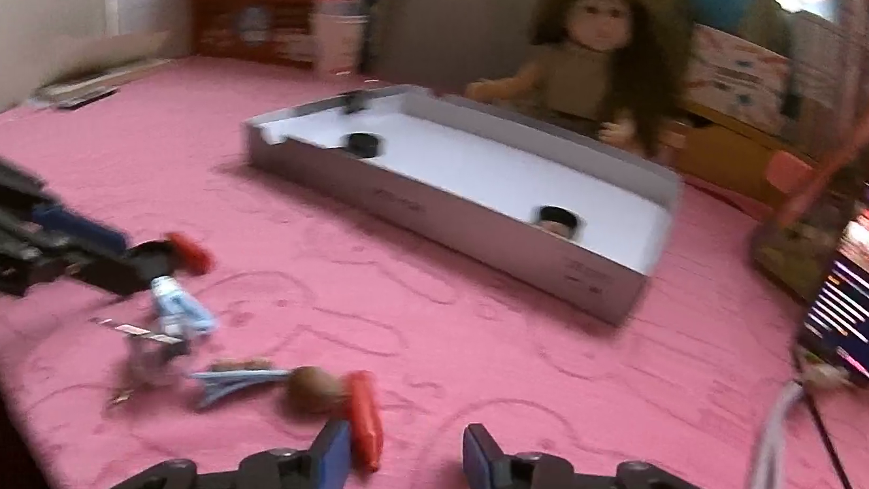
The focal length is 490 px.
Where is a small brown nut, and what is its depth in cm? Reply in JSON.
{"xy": [315, 392], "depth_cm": 17.8}
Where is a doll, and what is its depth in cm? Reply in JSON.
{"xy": [598, 73], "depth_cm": 43.8}
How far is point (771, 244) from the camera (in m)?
0.323
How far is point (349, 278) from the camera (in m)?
0.255
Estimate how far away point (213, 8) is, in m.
0.735
